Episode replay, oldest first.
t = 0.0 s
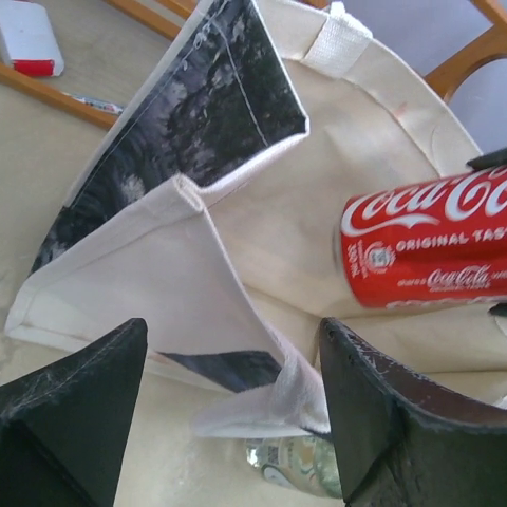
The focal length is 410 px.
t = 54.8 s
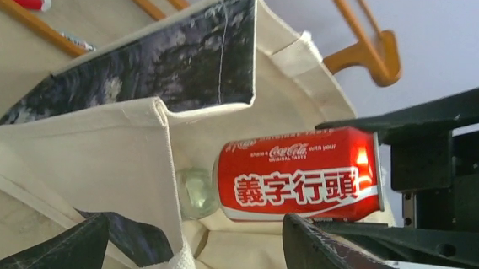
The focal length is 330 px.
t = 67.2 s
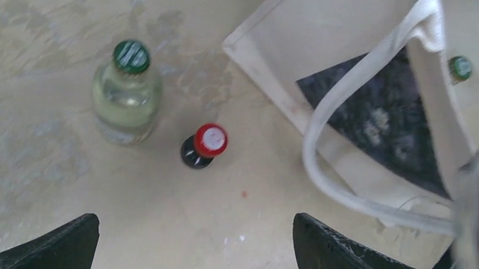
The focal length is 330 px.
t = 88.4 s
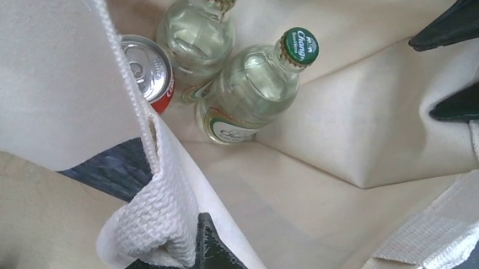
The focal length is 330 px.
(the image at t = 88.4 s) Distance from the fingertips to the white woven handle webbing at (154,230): 56 mm.
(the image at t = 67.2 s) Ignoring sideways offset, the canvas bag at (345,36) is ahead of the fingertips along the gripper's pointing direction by 209 mm.
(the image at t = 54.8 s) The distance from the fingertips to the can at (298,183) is 92 mm.
